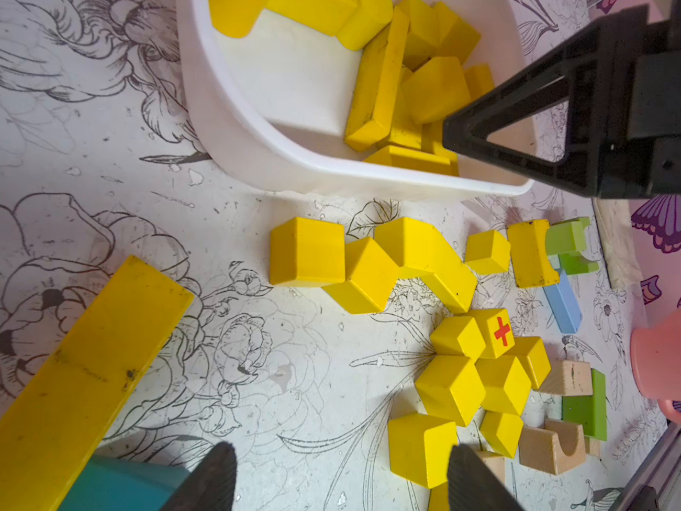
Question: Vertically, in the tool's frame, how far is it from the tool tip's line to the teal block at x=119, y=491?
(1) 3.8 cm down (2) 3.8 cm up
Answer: 1

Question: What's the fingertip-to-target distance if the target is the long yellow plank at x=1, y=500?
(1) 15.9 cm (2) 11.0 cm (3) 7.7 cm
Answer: 2

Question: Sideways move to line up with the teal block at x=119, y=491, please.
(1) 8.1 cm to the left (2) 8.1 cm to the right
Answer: 1

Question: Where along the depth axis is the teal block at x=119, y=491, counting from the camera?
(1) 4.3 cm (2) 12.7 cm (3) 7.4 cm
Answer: 2

